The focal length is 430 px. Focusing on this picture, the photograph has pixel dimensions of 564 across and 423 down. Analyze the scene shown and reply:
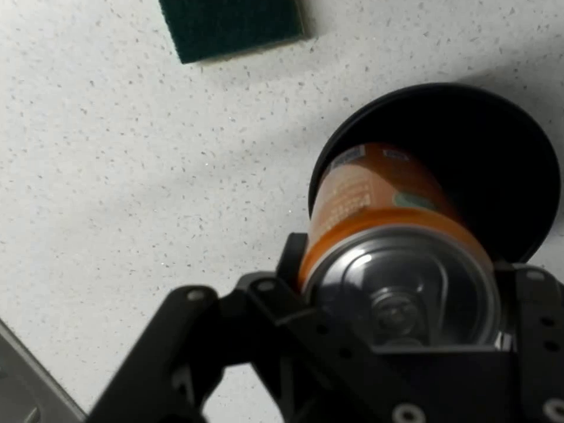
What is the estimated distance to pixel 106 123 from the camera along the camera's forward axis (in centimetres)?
28.2

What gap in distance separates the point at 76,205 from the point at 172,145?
3.60 inches

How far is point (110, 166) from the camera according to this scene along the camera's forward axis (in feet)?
0.973

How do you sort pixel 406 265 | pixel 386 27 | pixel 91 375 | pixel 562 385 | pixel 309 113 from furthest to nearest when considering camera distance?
pixel 91 375, pixel 309 113, pixel 386 27, pixel 406 265, pixel 562 385

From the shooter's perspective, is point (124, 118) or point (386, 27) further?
point (124, 118)

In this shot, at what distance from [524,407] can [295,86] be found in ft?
0.699

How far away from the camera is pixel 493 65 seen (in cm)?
23.1

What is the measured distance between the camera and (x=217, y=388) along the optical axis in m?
0.115

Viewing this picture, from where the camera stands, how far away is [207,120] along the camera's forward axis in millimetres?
270

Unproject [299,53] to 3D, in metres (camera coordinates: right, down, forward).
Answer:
(0.010, -0.089, 0.243)

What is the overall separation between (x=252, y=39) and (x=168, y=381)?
0.188m

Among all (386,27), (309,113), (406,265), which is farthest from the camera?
(309,113)

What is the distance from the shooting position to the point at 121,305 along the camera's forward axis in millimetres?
357

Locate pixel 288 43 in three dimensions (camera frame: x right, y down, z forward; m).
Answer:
(0.004, -0.094, 0.242)

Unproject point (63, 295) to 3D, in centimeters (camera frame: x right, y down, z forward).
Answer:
(-17.8, 6.9, 36.0)

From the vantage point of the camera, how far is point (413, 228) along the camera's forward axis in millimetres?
117

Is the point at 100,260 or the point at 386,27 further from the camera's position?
the point at 100,260

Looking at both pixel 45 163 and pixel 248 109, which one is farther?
pixel 45 163

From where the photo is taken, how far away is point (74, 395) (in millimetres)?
421

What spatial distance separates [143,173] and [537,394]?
0.880ft

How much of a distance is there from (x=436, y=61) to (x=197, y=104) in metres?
0.142

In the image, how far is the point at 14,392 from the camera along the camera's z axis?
1.460ft

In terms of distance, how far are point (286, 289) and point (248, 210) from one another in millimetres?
179
